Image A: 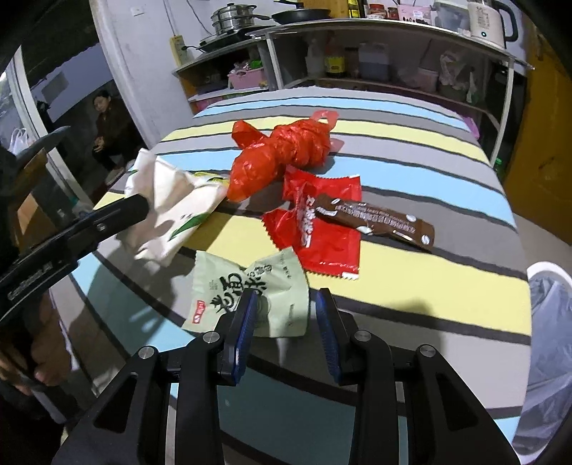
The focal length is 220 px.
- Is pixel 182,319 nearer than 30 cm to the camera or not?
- Yes.
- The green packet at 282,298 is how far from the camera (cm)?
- I'd estimate 12 cm.
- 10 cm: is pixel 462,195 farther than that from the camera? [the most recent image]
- Yes.
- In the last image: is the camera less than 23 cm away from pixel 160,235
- Yes.
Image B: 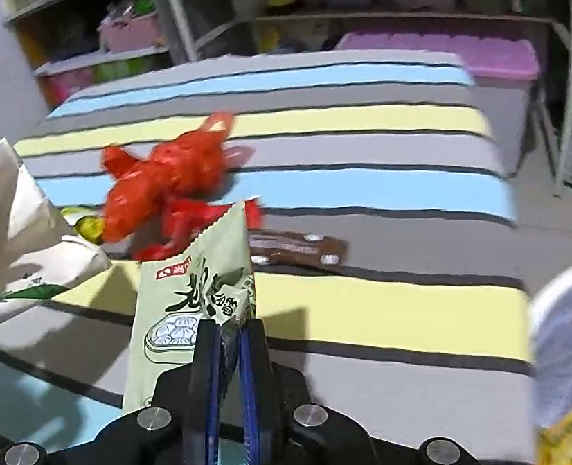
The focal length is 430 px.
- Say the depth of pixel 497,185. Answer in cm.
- Estimated at 27 cm.
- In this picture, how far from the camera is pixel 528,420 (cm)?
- About 15 cm from the camera.
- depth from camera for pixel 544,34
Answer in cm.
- Its depth is about 97 cm.
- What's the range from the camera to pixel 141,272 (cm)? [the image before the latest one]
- Around 17 cm.
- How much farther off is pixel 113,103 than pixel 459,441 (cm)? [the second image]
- 37 cm farther.
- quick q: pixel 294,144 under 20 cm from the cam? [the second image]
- No.
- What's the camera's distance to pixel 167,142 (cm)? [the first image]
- Looks like 37 cm.
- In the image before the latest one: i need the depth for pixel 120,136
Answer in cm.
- Its depth is about 134 cm.
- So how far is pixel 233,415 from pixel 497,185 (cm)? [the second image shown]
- Around 22 cm.
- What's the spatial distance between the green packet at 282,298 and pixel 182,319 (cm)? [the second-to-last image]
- They're about 7 cm apart.
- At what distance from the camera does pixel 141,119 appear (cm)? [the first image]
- Looks like 102 cm.
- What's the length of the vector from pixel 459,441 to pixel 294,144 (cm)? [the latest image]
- Close to 26 cm.
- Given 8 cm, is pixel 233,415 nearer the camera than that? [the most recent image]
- No.
